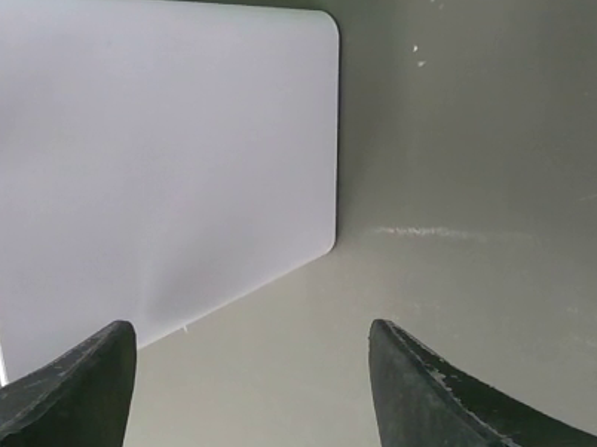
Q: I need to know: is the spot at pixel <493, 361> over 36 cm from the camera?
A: Nope.
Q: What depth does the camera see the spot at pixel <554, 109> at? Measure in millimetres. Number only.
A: 170
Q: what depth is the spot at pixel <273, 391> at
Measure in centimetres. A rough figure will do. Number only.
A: 28
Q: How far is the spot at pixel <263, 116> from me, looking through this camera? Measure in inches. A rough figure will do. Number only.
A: 7
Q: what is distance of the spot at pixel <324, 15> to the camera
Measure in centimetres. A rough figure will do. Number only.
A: 20
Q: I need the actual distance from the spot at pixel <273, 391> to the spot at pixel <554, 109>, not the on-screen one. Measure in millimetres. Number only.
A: 178
